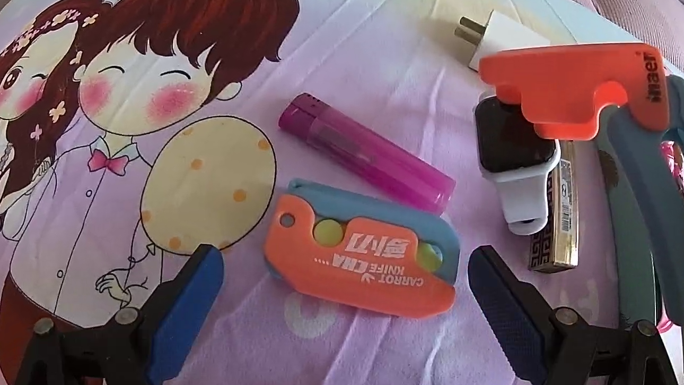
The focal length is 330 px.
What depth would a depth sensor at the camera report for the white smartwatch near (515, 155) in cm? A rough figure will do.
10
What depth would a depth sensor at the camera report for the white charger near (504, 39) in cm? A rough figure will do.
16
Guess the length of the magenta lighter near (366, 161). I need it in cm. A rough figure will do.
8
Test: the magenta lighter near (366, 161) width greater than 5cm? True or false?
false
How far back from the lens is the gold lighter near (562, 219) in cm? A rough figure will do.
12
